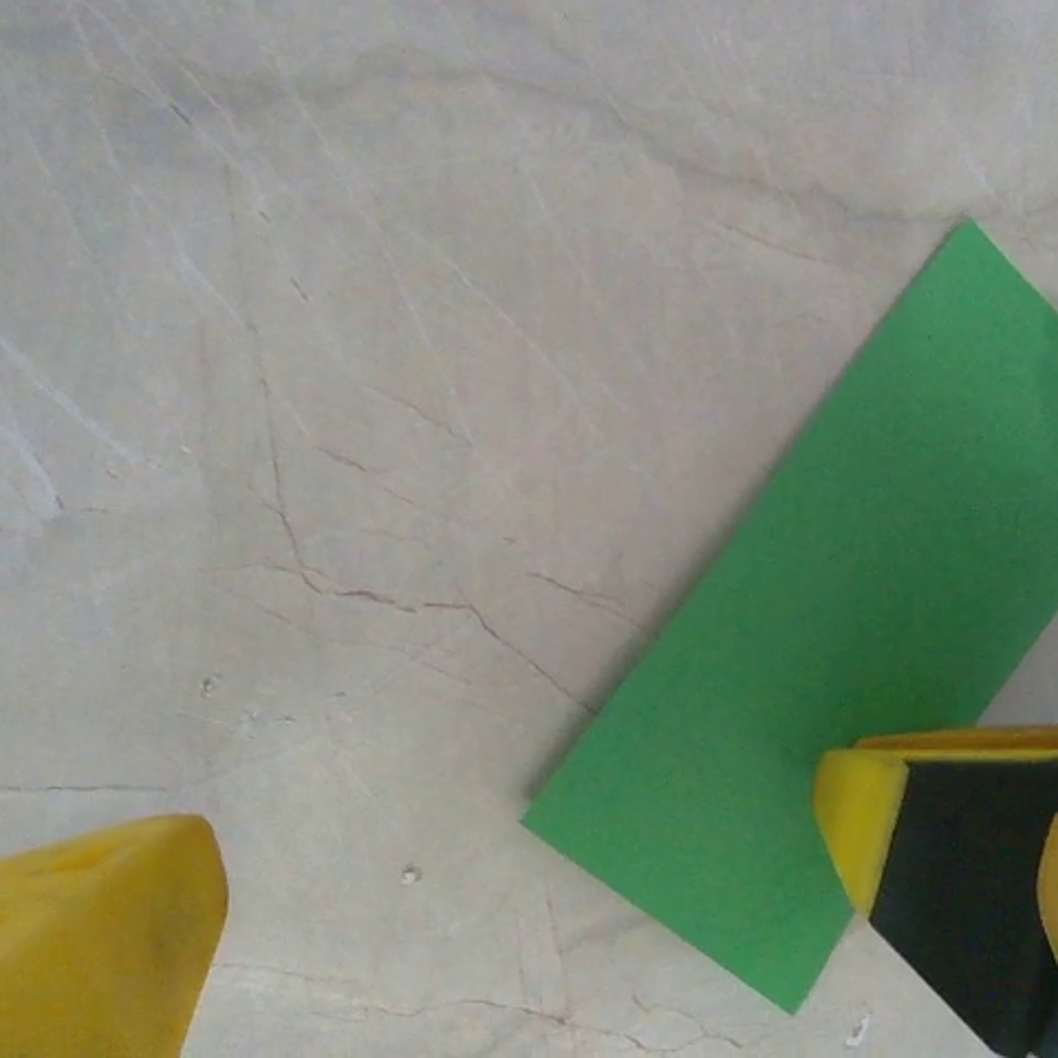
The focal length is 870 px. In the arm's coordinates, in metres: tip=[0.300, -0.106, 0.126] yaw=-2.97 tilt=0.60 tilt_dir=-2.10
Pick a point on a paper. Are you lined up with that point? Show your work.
Paper: pixel (975, 457)
Where the gripper would land if lowered straight down: (429, 687)
Error right in the picture ~ 0.153 m
Error up in the picture ~ 0.055 m
Picture right, in the arm's axes = (cos(yaw), sin(yaw)) = (cos(-2.97), sin(-2.97)) = (-0.985, -0.171)
Picture up, in the arm's axes = (-sin(yaw), cos(yaw)) = (0.171, -0.985)
Move = error right * picture right + error up * picture up = 0.153 * (-0.985, -0.171) + 0.055 * (0.171, -0.985) = (-0.141, -0.080) m
New position = tip + move = (0.300, -0.106) + (-0.141, -0.080) = (0.159, -0.186) m
Length of the move = sqrt((-0.141)**2 + (-0.080)**2) = 0.162 m
Lined up (within 0.02 m)? 0.162 >= 0.02, so no
